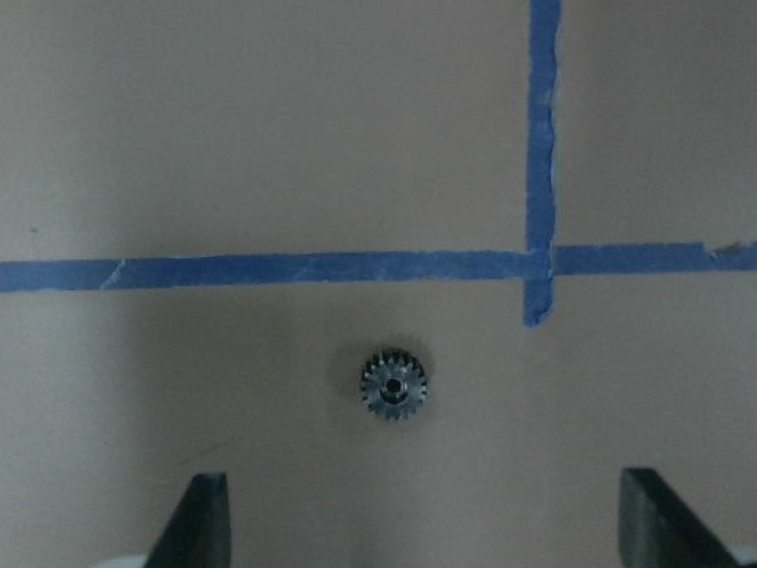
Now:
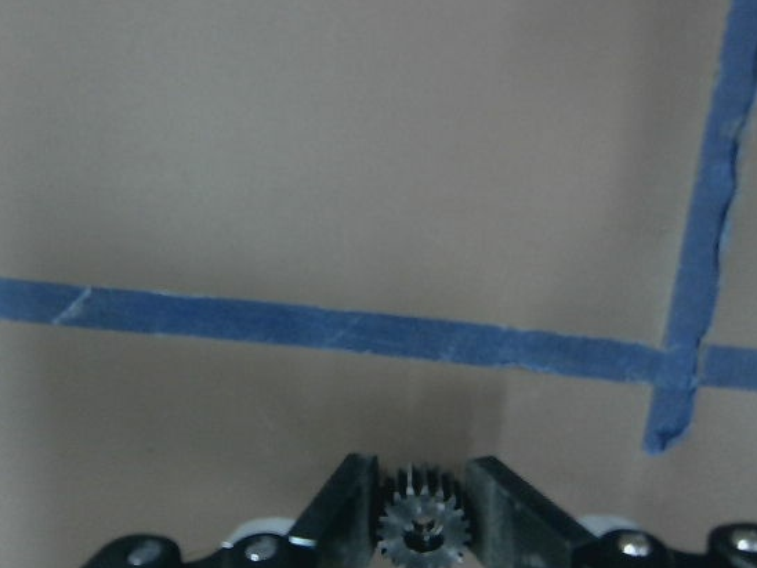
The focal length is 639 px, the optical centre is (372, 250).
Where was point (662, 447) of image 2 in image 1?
[536, 321]
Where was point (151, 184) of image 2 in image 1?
[161, 181]
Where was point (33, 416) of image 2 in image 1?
[91, 360]
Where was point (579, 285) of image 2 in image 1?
[462, 215]
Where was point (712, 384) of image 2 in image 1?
[562, 273]
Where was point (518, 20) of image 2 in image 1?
[395, 43]
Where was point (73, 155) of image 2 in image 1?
[105, 168]
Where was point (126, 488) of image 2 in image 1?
[164, 404]
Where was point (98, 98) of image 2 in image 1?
[119, 127]
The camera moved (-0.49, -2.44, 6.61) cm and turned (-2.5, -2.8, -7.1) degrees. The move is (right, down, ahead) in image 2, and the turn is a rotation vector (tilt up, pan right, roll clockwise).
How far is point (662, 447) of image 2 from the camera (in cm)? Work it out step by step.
Match in image 1: (536, 321)
Lens distortion: small
Without the rotation = (536, 321) rotated by (2.5, 2.8, 7.1) degrees = (560, 316)
Parallax in y = 316 - 447 = -131 px
Pixels from centre = 316 - 250 = 66 px
Depth = (focal length × move down - pixels from centre × move ahead) / parallax = (639 × (-2.44) - 66 × 6.61) / (-131) = (-1559.16 - 436.26) / (-131) = -1995.42 / (-131) = 15.2 cm
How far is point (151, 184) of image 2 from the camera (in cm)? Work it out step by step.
Match in image 1: (161, 181)
Lens distortion: small
Without the rotation = (161, 181) rotated by (2.5, 2.8, 7.1) degrees = (206, 130)
Parallax in x = 206 - 151 = 55 px
Pixels from centre = 206 - 372 = -166 px
Depth = (focal length × move right - pixels from centre × move ahead) / parallax = (639 × (-0.49) - (-166) × 6.61) / 55 = (-313.11 - (-1097.26)) / 55 = 784.15 / 55 = 14.3 cm
